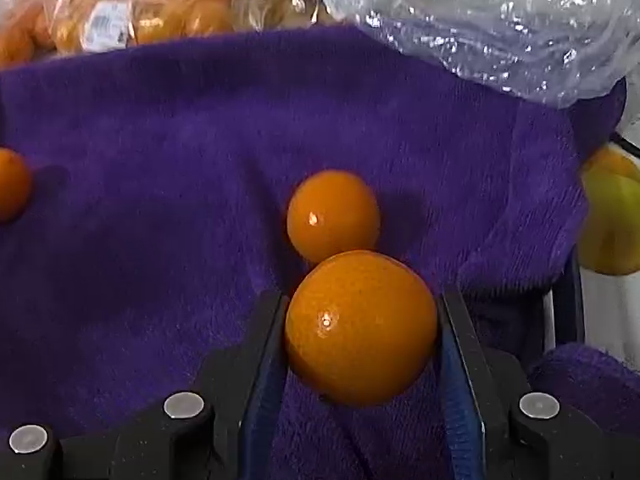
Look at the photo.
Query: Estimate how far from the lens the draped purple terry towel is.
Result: about 0.240 m
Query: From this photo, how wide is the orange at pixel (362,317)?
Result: about 0.031 m
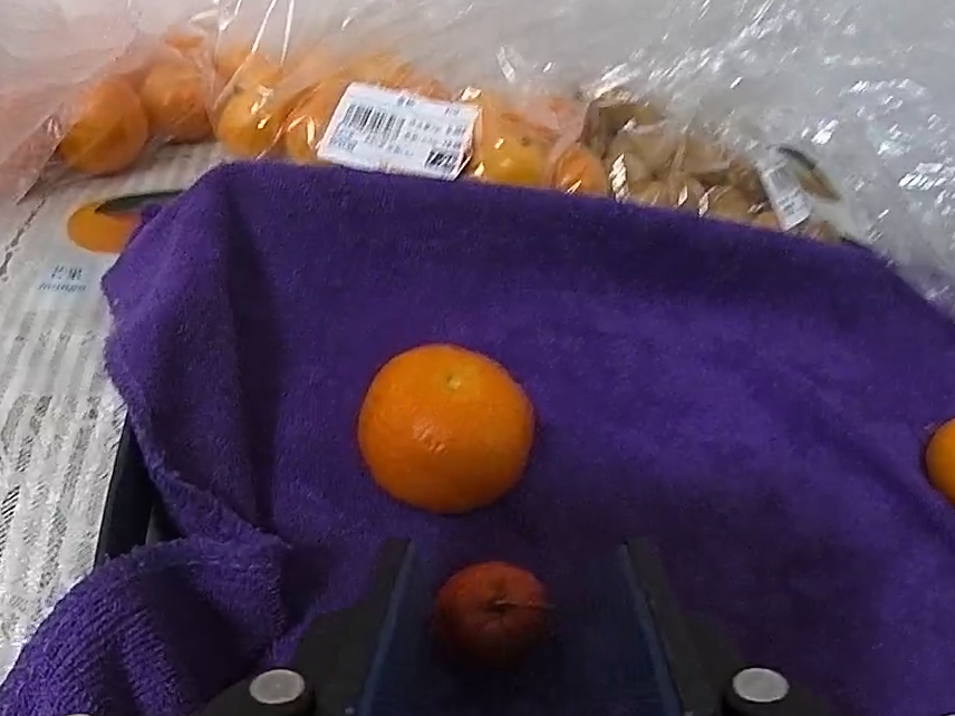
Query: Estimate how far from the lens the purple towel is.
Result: about 0.224 m
